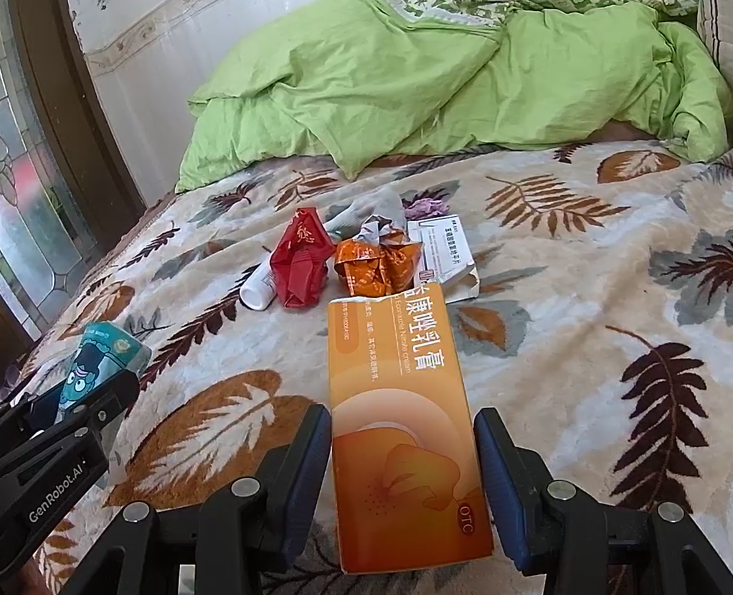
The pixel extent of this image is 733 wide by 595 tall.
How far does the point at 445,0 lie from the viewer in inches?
20.41

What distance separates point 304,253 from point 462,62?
0.419 meters

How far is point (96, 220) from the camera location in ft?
3.038

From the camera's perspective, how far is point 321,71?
54.9 centimetres

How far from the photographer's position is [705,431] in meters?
0.135

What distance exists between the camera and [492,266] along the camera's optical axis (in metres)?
0.306

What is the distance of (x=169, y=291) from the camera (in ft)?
1.325

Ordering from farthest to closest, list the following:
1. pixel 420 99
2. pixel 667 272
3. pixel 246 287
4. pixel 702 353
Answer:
pixel 420 99
pixel 246 287
pixel 667 272
pixel 702 353

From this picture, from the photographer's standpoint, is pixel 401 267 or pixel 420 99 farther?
pixel 420 99

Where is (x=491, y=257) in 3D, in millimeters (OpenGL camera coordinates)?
(107, 35, -315)

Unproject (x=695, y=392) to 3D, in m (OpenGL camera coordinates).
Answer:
(0.189, -0.053, -0.155)

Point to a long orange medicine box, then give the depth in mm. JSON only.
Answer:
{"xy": [395, 357], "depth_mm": 129}

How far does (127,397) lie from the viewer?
171mm

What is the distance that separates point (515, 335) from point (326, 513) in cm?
16.4

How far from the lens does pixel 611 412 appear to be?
0.557 feet

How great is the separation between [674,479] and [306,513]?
172 millimetres

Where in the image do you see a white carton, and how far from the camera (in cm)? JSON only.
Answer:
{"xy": [443, 256], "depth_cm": 31.2}

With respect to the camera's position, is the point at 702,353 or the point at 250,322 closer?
the point at 702,353

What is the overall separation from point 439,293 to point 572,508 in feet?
0.298
